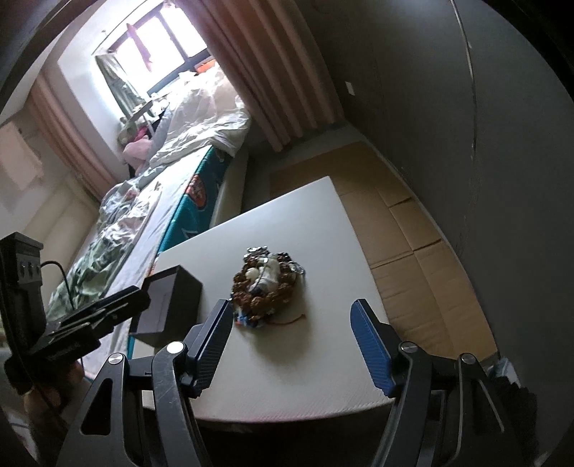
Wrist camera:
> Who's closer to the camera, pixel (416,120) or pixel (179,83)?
pixel (416,120)
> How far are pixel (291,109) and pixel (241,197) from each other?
81.3 centimeters
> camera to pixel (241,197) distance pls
116.5 centimeters
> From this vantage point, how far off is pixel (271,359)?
22.4 centimeters
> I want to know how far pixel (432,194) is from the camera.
66.7 centimeters
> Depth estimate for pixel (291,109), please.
138.2 centimeters
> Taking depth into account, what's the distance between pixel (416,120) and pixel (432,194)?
27.5 centimeters
